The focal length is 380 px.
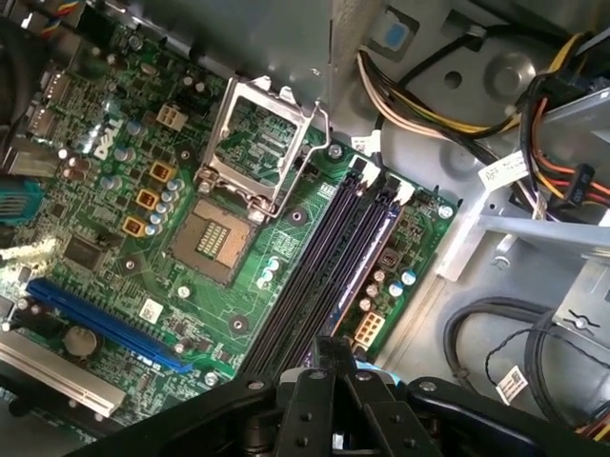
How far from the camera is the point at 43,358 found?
227 millimetres

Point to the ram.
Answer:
[362, 271]

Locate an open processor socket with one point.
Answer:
(262,143)

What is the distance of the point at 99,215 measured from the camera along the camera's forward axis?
228mm

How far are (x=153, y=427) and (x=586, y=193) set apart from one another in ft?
0.715

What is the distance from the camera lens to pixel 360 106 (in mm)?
225

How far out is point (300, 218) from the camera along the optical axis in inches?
8.72

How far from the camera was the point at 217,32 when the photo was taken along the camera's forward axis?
16.9 centimetres

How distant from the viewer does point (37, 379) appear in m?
0.231

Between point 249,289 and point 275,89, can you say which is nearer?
point 275,89

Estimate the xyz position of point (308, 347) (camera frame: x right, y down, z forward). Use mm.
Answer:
(2, 68, 222)

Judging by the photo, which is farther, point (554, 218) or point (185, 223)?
point (185, 223)

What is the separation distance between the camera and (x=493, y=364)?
238 millimetres

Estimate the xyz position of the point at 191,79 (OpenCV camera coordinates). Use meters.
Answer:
(-0.063, -0.085, 0.207)

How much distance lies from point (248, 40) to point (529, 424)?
6.40 inches

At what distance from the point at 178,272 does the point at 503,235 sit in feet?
0.658

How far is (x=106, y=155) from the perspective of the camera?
225 millimetres

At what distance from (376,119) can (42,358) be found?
0.818 ft
